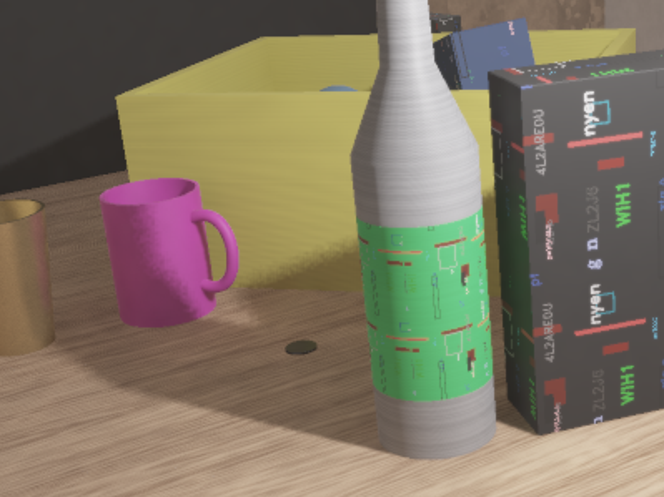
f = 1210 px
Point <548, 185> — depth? 70.1 centimetres
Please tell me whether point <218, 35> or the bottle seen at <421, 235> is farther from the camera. point <218, 35>
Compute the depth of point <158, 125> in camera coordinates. 104.8 centimetres
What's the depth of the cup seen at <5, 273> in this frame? 94.9 centimetres
